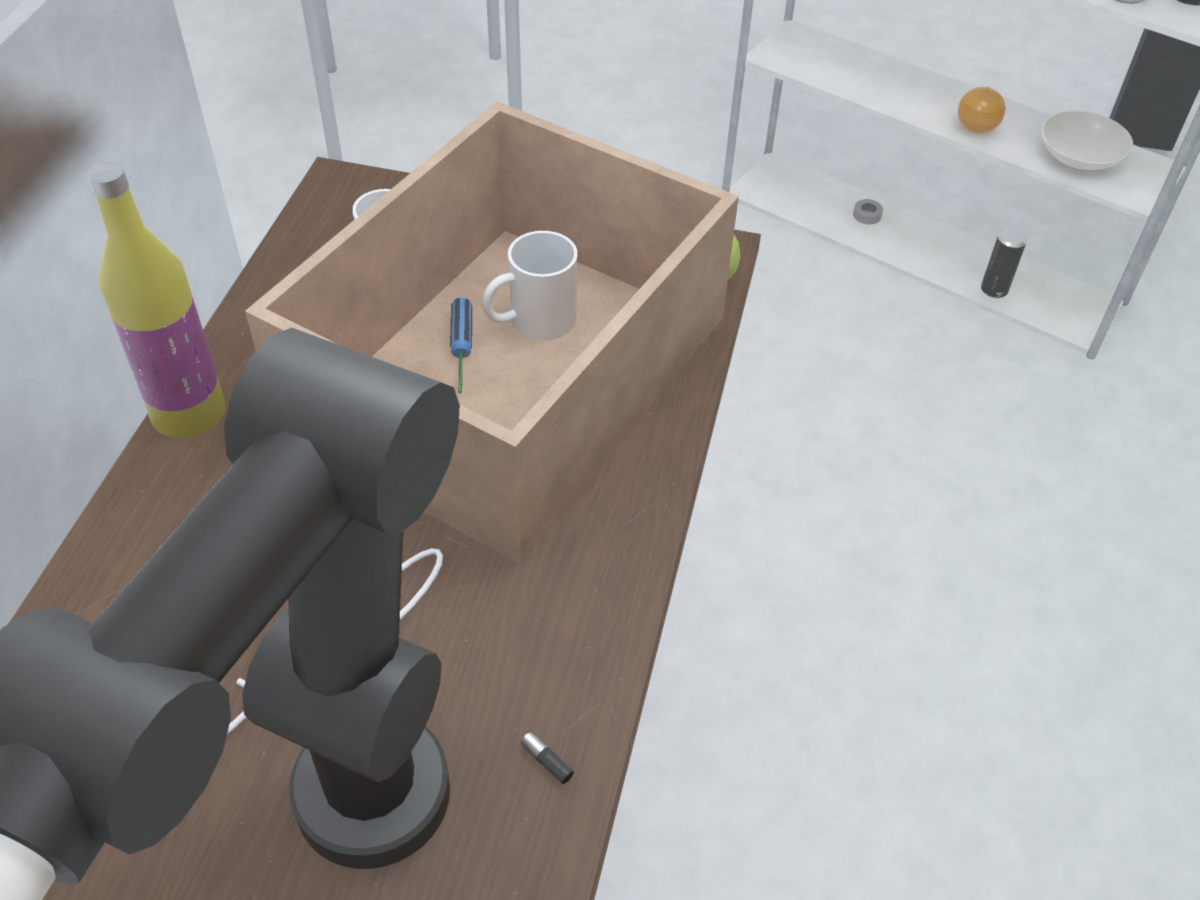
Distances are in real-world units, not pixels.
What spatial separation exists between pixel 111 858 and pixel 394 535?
1.378 feet

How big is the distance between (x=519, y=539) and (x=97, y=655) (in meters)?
0.53

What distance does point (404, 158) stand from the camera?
2.63 metres

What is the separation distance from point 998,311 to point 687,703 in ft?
3.42

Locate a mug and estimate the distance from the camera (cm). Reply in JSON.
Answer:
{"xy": [538, 294], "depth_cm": 130.1}

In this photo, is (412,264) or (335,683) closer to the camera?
(335,683)

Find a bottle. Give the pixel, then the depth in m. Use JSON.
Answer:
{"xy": [154, 314], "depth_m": 1.129}

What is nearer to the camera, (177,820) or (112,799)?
(112,799)

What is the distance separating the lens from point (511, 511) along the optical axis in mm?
1107

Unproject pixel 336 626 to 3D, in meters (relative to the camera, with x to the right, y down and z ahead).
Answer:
(-0.168, 0.113, 0.790)

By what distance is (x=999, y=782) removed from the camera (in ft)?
5.67

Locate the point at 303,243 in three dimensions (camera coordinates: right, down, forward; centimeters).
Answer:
(-34.9, -24.3, 145.3)

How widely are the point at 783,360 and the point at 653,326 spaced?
3.601ft

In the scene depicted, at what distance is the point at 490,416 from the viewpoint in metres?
1.28

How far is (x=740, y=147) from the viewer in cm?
267.9

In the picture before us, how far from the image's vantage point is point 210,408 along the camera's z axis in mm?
1248

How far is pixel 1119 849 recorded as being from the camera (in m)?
1.67

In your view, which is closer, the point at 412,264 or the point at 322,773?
the point at 322,773

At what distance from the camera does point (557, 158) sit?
1.34 m
